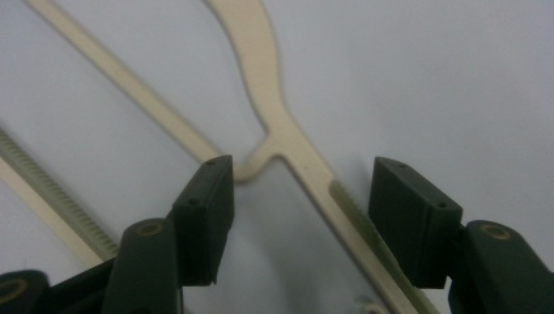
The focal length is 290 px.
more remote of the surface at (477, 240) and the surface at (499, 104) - The surface at (499, 104).
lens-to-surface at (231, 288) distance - 105 mm.
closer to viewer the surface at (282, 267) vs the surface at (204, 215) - The surface at (204, 215).
